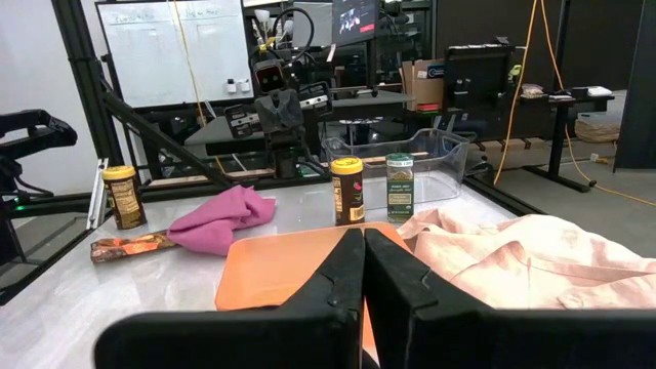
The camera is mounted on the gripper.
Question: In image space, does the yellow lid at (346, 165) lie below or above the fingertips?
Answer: above

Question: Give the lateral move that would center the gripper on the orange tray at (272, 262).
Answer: 0.082 m to the left

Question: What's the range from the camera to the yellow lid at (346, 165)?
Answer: approx. 0.502 m

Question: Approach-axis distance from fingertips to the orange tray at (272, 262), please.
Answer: approx. 0.233 m

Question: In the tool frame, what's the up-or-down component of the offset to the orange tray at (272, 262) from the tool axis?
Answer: 0.161 m down

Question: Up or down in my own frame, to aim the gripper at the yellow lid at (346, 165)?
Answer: down

